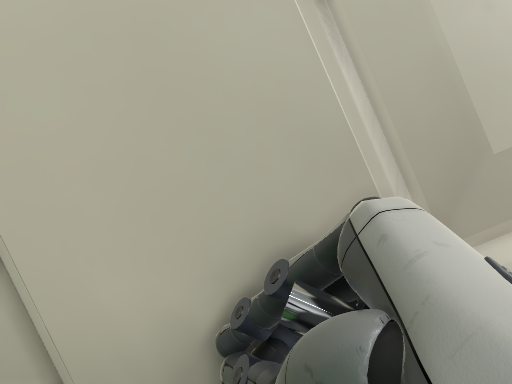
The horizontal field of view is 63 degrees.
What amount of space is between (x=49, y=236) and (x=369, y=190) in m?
0.16

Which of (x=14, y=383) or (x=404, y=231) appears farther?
(x=14, y=383)

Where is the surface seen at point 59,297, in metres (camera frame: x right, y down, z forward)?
(-0.099, 0.053, 0.211)

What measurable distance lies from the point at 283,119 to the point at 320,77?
25 millimetres

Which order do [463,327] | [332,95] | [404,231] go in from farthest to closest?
[332,95], [404,231], [463,327]

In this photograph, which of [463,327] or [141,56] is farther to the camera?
[141,56]

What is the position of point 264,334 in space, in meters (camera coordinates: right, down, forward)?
(0.004, 0.059, 0.175)

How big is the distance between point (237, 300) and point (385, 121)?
11.2 centimetres

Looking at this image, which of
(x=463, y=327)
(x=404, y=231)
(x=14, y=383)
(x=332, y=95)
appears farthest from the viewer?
(x=14, y=383)

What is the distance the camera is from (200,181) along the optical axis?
0.20 meters

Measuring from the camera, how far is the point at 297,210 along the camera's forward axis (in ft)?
0.65

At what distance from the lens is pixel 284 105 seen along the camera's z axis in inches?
7.63

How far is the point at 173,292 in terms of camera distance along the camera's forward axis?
0.678ft

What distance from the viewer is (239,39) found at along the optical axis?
0.19 metres

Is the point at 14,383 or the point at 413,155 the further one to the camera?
the point at 14,383

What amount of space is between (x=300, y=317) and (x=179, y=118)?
109 mm

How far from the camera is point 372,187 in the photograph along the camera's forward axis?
0.19m

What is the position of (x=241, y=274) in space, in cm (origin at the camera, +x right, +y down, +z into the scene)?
(-0.7, 4.0, 20.3)

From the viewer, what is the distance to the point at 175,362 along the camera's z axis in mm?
210

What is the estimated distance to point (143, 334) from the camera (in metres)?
0.21

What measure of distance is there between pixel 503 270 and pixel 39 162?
0.20 meters

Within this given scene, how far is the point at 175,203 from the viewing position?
202 millimetres

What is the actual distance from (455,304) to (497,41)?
153 millimetres
